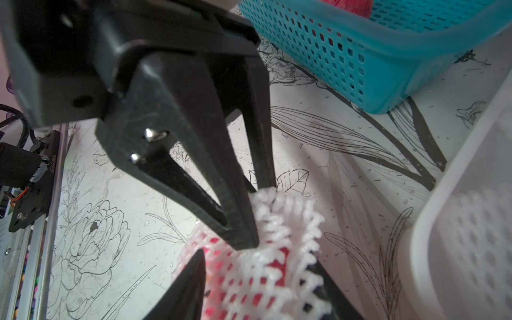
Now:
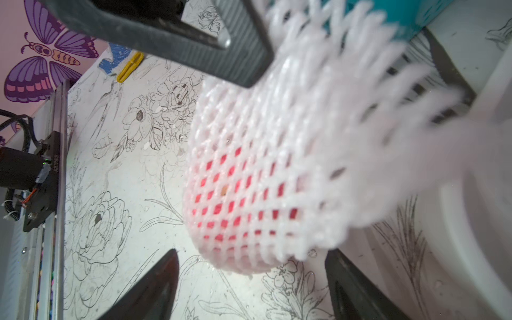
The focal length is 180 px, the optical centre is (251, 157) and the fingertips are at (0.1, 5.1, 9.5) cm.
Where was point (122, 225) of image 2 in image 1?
[119, 236]
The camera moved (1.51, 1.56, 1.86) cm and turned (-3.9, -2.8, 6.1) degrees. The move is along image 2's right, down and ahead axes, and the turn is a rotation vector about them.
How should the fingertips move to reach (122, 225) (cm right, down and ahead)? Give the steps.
In image 1: (119, 236)
Lens distortion: small
Corrected for the turn = (119, 236) rotated by (3.9, 2.8, -6.1) degrees = (143, 232)
Shift in x = 143 - 122 = 21 px
Pixels from centre = 143 - 251 = -108 px
Depth = (focal length × move right - pixels from centre × move ahead) / shift = (180 × 1.51 - (-108) × 1.86) / 21 = (271.8 - (-200.88)) / 21 = 472.68 / 21 = 22.5 cm
Right of the camera ≈ -16.2 cm
Down from the camera ≈ 7.9 cm
Offset = (right, down, depth) - fingertips = (-16.2, 7.9, 22.5) - (0.1, 5.1, 9.5) = (-16.3, 2.8, 13.0) cm
Between the fingers? no
